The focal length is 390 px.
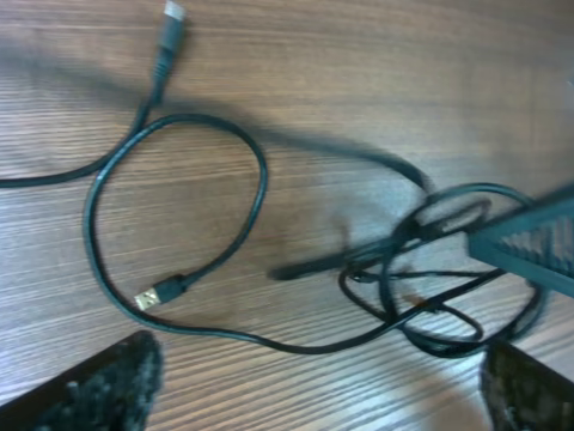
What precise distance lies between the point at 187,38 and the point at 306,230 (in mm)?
172

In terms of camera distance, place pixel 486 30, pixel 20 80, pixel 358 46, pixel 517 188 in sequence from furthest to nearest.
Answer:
pixel 517 188 → pixel 486 30 → pixel 358 46 → pixel 20 80

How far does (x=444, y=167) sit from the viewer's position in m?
0.382

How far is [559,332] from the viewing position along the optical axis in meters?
0.464

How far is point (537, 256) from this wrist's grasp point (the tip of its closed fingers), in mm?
164

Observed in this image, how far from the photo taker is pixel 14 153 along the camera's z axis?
25.6 cm

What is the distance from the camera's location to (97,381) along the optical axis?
7.3 centimetres

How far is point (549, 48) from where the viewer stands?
1.426 ft

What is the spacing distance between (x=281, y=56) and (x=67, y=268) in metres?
0.220

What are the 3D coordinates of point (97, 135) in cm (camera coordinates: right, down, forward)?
(-12.5, -5.3, 27.2)

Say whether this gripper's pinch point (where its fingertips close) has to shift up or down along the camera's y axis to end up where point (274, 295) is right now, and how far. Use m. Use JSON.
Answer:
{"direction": "down", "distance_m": 0.031}

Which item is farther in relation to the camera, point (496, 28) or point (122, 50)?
point (496, 28)

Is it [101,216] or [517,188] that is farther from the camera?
[517,188]

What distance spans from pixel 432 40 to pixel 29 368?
16.70 inches

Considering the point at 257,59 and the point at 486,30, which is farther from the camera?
the point at 486,30

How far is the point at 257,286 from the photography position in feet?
1.037

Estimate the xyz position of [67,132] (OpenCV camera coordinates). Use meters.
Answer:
(-0.141, -0.054, 0.266)

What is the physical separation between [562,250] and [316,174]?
194 mm

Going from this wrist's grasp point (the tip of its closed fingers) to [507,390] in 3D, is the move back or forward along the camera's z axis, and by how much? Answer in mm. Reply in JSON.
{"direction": "back", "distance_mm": 17}

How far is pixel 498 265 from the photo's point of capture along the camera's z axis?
0.207m

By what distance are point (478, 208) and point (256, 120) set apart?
10.18 inches

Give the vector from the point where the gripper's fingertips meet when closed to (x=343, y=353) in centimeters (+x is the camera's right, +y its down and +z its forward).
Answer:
(4.3, 9.1, 25.3)

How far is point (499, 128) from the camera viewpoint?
1.340 ft

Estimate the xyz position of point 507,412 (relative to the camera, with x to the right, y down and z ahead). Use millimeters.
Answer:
(48, 43, 79)

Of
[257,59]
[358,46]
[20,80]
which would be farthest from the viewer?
[358,46]

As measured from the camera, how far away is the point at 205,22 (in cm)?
29.3

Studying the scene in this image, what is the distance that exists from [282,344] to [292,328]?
1.5cm
